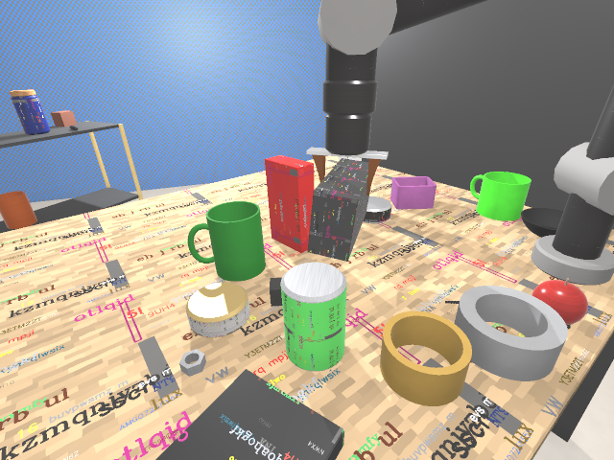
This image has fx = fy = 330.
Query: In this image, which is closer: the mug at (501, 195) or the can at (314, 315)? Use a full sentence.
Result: Checking the mug at (501, 195) against the can at (314, 315), the one with less depth is the can.
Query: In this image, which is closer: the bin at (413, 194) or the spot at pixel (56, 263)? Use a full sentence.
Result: Checking the bin at (413, 194) against the spot at pixel (56, 263), the one with less depth is the spot at pixel (56, 263).
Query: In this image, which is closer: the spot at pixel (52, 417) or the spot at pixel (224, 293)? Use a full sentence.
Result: Checking the spot at pixel (52, 417) against the spot at pixel (224, 293), the one with less depth is the spot at pixel (52, 417).
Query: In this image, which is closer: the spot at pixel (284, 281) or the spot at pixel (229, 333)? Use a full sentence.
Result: Checking the spot at pixel (284, 281) against the spot at pixel (229, 333), the one with less depth is the spot at pixel (284, 281).
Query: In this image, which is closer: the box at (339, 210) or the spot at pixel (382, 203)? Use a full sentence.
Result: Checking the box at (339, 210) against the spot at pixel (382, 203), the one with less depth is the box at (339, 210).
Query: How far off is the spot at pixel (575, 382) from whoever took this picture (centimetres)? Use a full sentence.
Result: The spot at pixel (575, 382) is at a depth of 36.4 cm.
